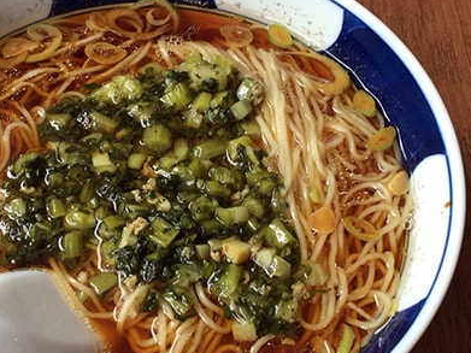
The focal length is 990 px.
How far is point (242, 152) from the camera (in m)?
0.33
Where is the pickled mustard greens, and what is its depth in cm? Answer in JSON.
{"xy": [159, 195], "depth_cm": 31.8}
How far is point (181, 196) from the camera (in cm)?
31.7
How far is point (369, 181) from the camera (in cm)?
32.8
